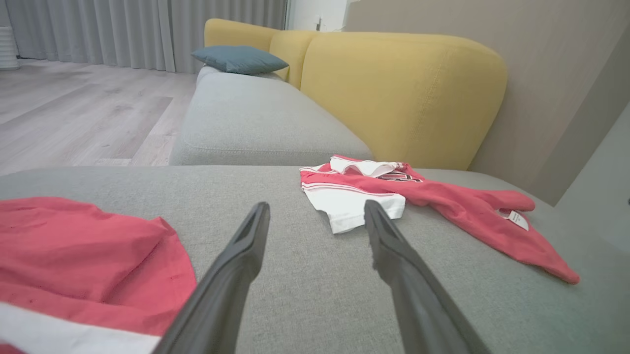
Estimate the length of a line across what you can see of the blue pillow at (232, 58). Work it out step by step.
Actual span ≈ 64.9 cm
Endpoints: (192, 54), (288, 64)
Span in the image = √((288 - 192)² + (64 - 54)²) = 97 px
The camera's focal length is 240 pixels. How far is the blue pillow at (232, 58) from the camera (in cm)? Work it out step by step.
Depth = focal length × actual span / span in the image = 240 × 64.9 / 97 = 160.6 cm
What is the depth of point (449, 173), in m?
0.592
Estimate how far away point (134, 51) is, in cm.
281.7
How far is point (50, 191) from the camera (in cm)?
28.7
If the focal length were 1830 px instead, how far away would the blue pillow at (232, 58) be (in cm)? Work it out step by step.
Depth = focal length × actual span / span in the image = 1830 × 64.9 / 97 = 1224.4 cm
